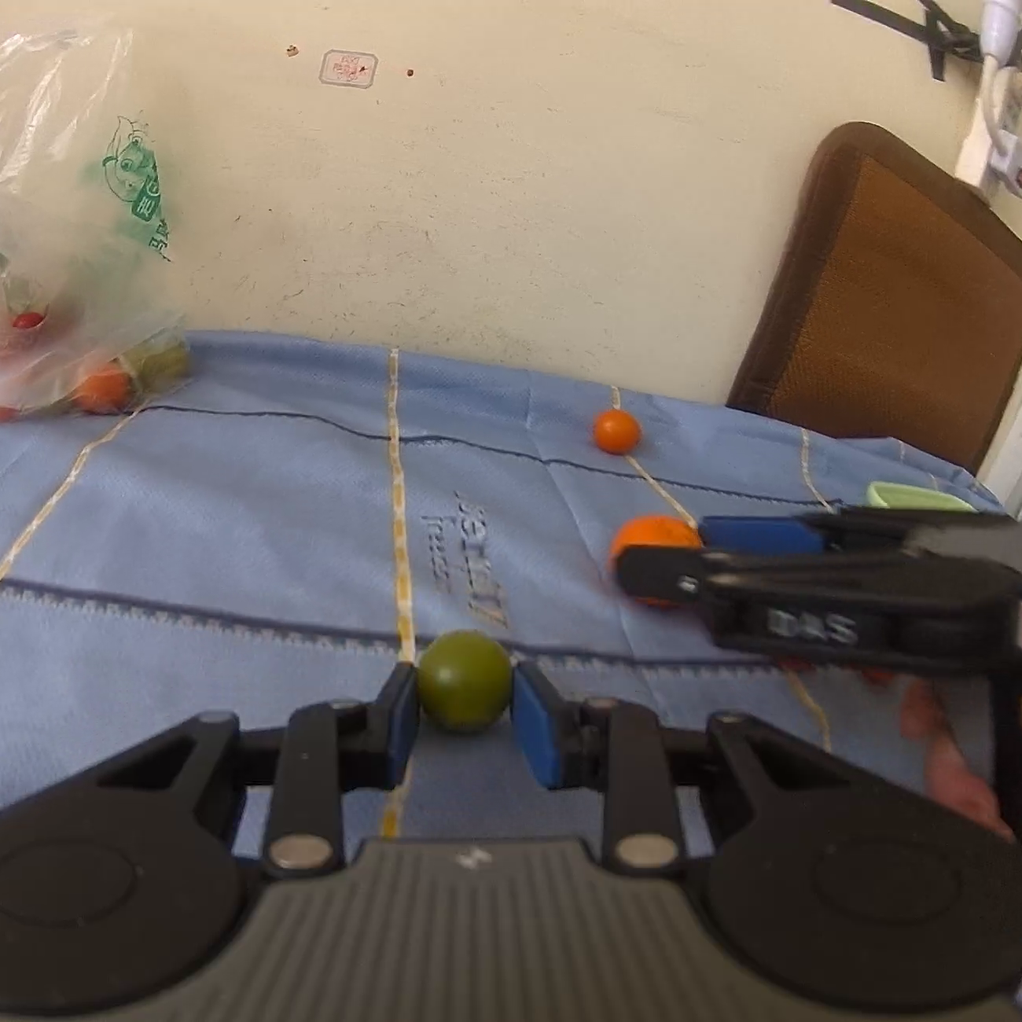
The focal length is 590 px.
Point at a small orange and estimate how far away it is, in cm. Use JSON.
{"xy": [618, 431], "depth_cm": 37.5}
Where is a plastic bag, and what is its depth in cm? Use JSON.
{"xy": [28, 185], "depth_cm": 22.1}
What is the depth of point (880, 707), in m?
0.206
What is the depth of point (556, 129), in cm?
31.0
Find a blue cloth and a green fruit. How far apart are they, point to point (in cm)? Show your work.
Blue cloth: pixel (216, 558), depth ≈ 20.5 cm
Green fruit: pixel (465, 668), depth ≈ 15.0 cm
Offset in the image plane ≈ 9.8 cm
Depth offset = 20.5 - 15.0 = 5.5 cm
Distance = √(offset in the image plane² + depth offset²) = √(9.8² + 5.5²) = 11.2 cm
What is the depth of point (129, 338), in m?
0.288
